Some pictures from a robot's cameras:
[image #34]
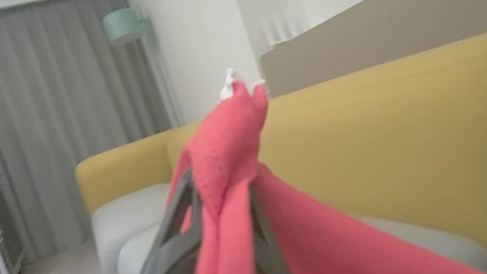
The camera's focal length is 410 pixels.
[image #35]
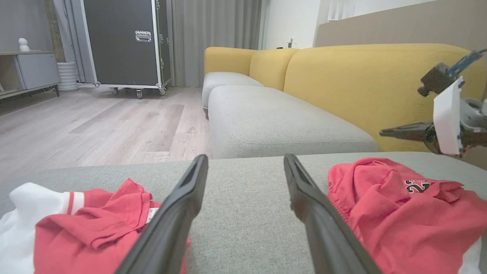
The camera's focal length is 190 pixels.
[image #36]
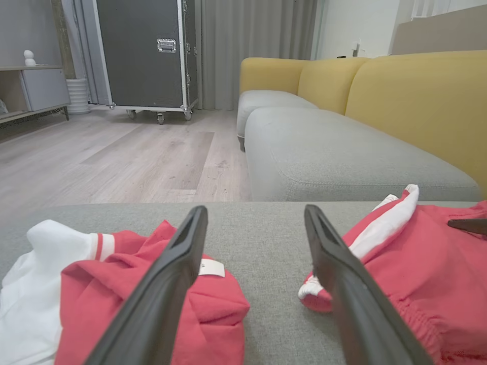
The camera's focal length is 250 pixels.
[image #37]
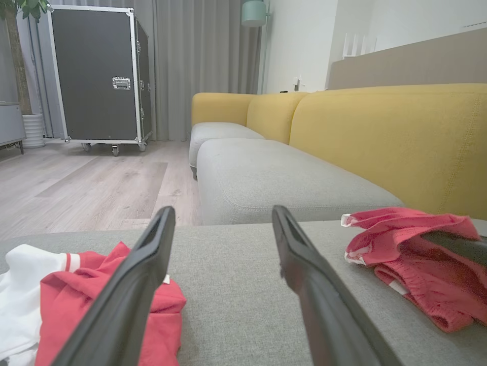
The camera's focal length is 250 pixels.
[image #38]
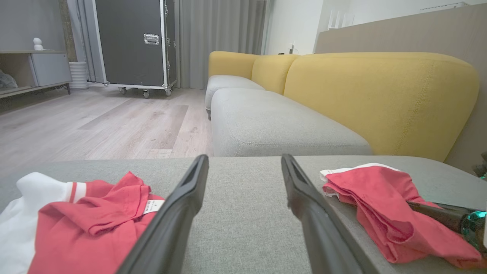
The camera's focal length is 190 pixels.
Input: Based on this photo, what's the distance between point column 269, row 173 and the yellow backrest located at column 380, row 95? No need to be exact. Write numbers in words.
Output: two feet
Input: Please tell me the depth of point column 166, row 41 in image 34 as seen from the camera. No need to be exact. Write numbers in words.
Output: ten feet
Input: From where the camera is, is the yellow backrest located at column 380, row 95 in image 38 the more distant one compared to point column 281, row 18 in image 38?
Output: no
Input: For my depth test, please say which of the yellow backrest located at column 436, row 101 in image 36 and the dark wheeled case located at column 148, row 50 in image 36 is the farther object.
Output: the dark wheeled case
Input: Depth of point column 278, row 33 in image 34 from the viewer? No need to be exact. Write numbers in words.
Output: seven feet
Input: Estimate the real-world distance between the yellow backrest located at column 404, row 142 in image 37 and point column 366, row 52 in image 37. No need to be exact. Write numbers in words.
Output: four feet
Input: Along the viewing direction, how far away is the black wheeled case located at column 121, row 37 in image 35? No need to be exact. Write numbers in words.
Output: seven feet
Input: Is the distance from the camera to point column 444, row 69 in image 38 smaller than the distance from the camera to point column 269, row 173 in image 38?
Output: no
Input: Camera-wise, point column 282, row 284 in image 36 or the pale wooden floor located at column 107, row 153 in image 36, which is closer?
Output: point column 282, row 284 in image 36
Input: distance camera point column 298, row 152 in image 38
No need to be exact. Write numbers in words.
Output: two feet
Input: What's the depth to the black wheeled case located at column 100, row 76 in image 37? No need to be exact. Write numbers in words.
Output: seven feet
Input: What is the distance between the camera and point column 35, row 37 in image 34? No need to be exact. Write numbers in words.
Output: eleven feet
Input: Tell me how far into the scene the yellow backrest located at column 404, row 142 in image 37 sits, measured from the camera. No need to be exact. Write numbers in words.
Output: three feet
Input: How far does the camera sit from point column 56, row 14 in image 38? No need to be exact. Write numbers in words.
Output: seven feet
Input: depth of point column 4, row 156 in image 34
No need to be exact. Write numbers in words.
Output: ten feet
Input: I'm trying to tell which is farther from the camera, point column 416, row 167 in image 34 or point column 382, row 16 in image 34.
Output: point column 382, row 16 in image 34
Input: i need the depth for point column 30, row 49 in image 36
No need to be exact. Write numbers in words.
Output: eight feet
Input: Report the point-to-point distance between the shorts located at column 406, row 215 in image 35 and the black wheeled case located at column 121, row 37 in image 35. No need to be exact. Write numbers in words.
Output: nine feet
